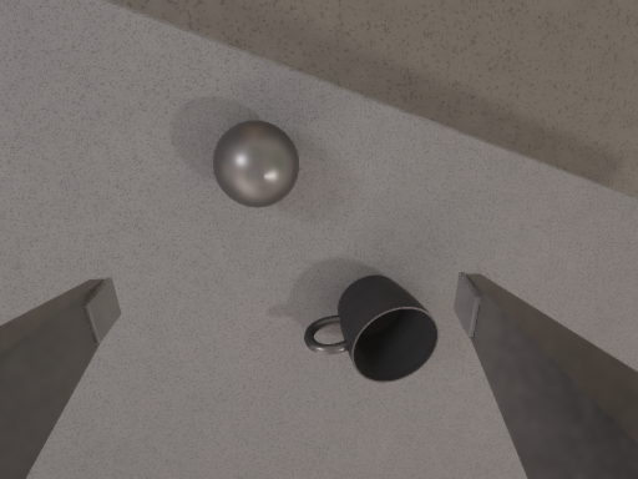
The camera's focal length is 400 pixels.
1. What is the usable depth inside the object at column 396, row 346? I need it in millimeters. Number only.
66
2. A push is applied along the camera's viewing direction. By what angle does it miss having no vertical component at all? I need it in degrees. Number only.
61
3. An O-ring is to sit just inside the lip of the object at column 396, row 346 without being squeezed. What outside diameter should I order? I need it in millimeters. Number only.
85
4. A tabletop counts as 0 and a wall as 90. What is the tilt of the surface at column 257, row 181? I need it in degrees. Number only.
9
